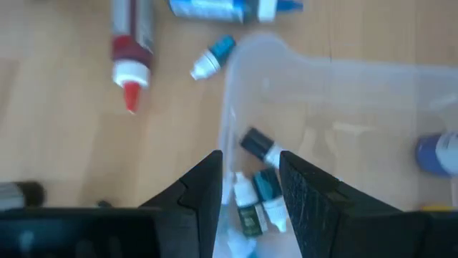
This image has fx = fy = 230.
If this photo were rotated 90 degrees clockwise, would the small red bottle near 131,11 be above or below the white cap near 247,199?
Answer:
above
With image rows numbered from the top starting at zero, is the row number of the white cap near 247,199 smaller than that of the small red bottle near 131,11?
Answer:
no
